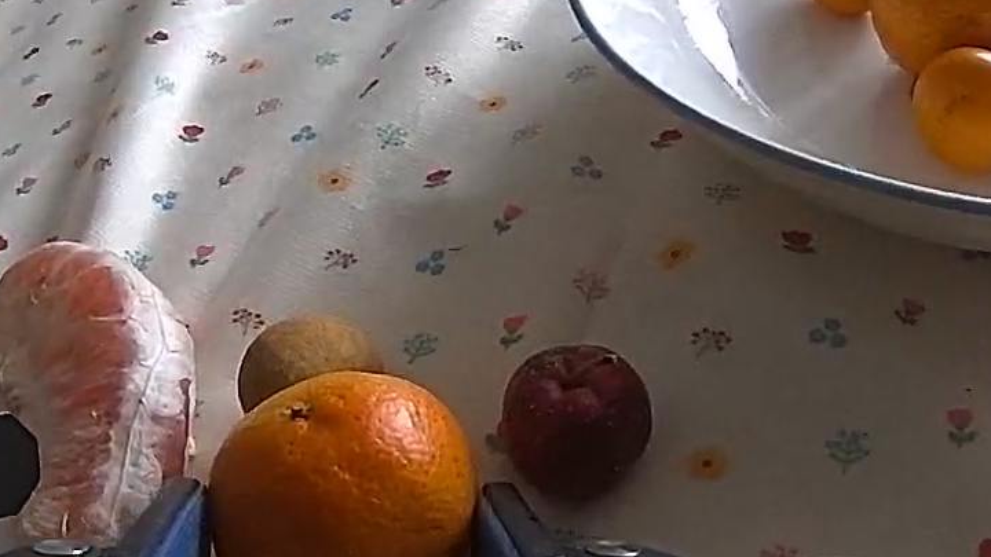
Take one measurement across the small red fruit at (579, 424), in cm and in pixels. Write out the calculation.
Real span ≈ 2.5 cm
Edge pixels: (520, 365), (626, 471)
Span in pixels = √((626 − 520)² + (471 − 365)²) = 150 px
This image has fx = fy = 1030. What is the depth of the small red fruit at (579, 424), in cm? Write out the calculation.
Distance = focal length × real span / span in pixels = 1030 × 2.5 / 150 = 17.2 cm
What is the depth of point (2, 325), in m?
0.228
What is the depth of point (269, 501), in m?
0.130
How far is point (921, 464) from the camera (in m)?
0.148
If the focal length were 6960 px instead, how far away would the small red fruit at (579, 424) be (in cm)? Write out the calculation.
Distance = focal length × real span / span in pixels = 6960 × 2.5 / 150 = 116.0 cm
